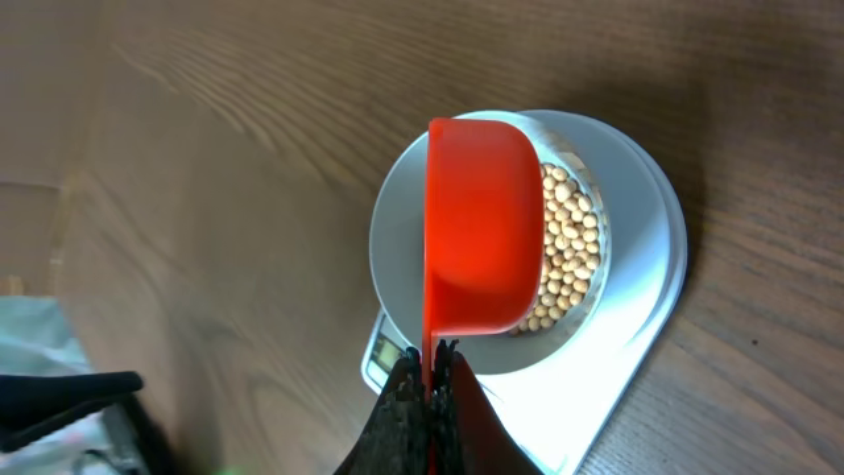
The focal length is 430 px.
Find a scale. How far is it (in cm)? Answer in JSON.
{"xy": [555, 397], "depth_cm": 22.8}
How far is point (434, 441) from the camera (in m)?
0.065
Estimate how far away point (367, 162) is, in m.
0.344
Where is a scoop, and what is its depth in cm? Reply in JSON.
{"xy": [484, 223], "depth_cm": 9.2}
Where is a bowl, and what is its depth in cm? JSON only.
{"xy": [499, 354], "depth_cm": 20.1}
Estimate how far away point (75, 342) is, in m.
0.688
